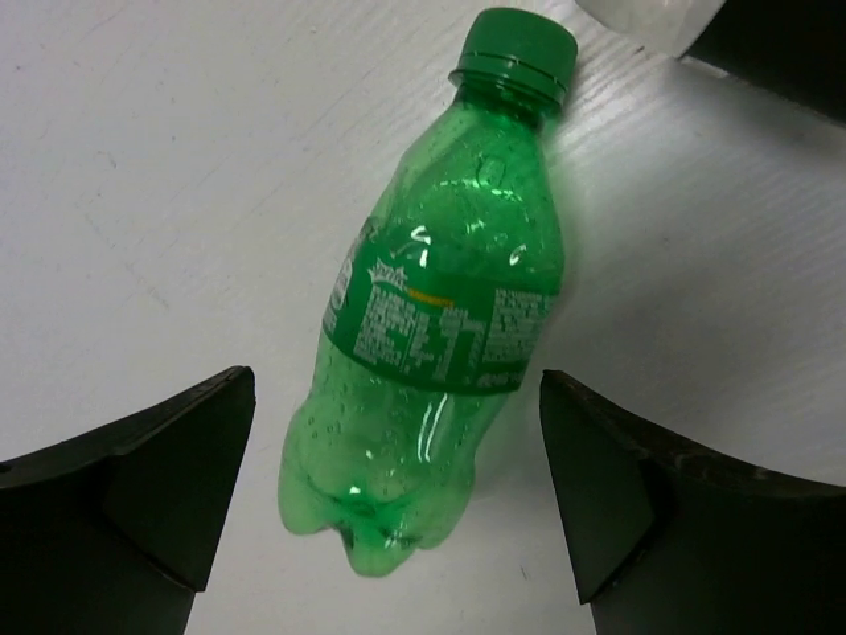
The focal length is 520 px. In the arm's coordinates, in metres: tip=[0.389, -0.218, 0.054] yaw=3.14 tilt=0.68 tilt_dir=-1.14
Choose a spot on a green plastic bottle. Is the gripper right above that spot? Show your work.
Green plastic bottle: pixel (447, 285)
Where the gripper would land: (394, 380)
Gap right in the picture ≈ 0.018 m
Gap up in the picture ≈ 0.032 m
Picture right, in the arm's axes = (cos(yaw), sin(yaw)) = (cos(3.14), sin(3.14)) = (-1.000, 0.002)
Picture up, in the arm's axes = (-sin(yaw), cos(yaw)) = (-0.002, -1.000)
Move = gap right × picture right + gap up × picture up = 0.018 × (-1.000, 0.002) + 0.032 × (-0.002, -1.000) = (-0.018, -0.032) m
Target = tip + move = (0.389, -0.218) + (-0.018, -0.032) = (0.371, -0.250) m
Distance to move = √((-0.018)² + (-0.032)²) = 0.037 m
Lined up (within 0.02 m)? 0.037 ≥ 0.02, so no
